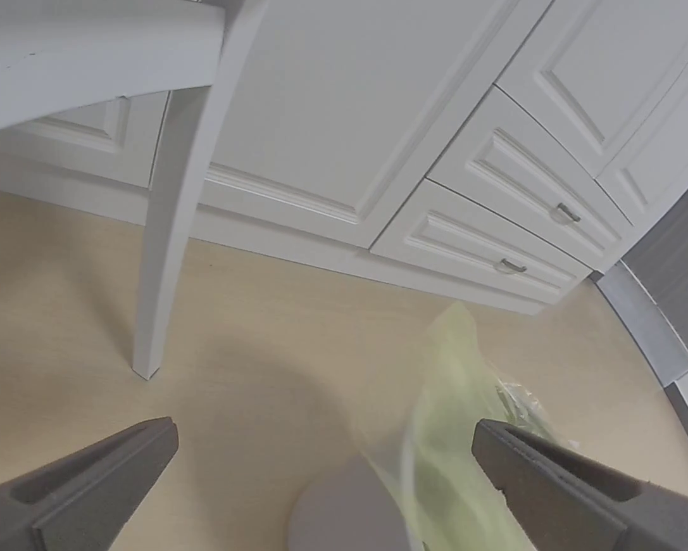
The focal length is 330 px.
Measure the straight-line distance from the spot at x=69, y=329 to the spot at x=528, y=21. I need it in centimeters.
73.1 cm
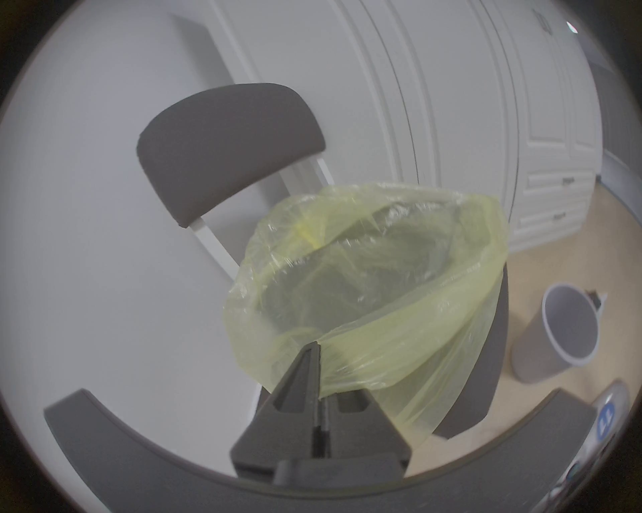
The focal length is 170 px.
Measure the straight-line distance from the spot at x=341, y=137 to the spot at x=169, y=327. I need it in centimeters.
63.6 cm
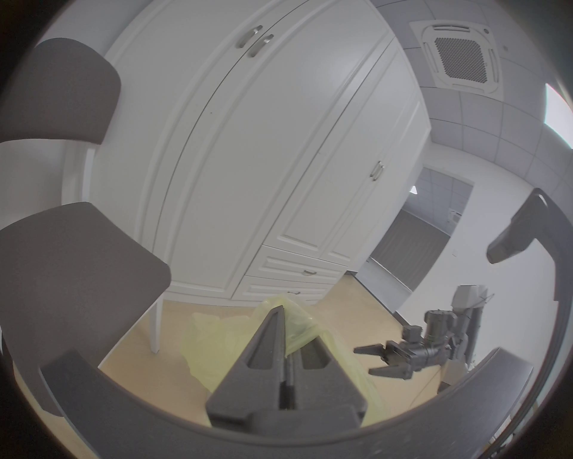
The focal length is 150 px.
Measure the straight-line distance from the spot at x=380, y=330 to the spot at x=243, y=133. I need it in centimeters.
201.5 cm
